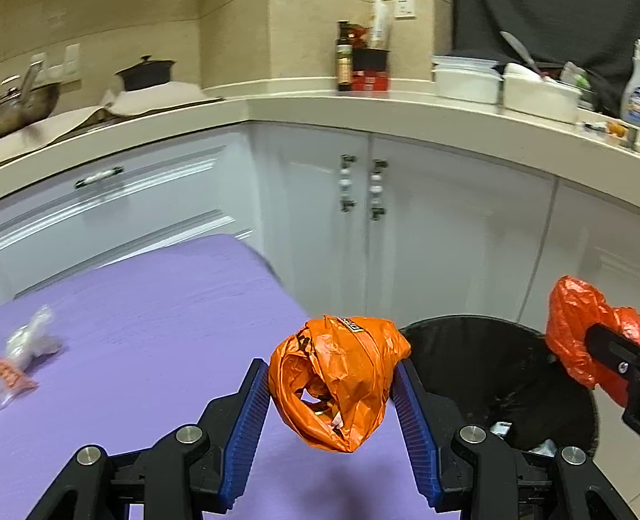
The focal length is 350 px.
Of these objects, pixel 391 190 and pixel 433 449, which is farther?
pixel 391 190

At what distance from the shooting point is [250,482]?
0.18 metres

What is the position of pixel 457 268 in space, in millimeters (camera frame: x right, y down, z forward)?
(241, 13, 578)

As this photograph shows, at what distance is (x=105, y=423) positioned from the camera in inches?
8.33

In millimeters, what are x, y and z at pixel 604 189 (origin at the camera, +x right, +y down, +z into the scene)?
(348, -95, 318)

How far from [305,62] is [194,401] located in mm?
1041

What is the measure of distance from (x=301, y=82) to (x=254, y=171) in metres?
0.33

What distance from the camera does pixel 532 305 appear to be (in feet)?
1.59

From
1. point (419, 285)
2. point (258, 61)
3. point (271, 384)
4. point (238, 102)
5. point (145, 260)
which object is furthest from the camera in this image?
point (258, 61)

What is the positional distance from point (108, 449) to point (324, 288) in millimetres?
735

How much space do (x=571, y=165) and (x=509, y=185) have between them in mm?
115

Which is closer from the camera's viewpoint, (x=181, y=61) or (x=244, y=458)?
(x=244, y=458)

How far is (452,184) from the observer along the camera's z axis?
20.84 inches

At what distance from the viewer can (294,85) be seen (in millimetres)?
978

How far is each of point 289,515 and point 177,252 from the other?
1.226ft

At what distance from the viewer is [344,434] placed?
0.10 meters

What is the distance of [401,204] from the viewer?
0.62 m

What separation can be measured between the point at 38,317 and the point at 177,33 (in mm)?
1298

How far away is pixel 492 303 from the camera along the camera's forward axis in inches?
21.40

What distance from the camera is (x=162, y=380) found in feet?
0.83

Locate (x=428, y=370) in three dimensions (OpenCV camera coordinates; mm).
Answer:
(140, 141, 419)

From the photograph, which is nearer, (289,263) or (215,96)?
(289,263)

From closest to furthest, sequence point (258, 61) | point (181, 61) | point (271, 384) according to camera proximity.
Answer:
point (271, 384), point (258, 61), point (181, 61)
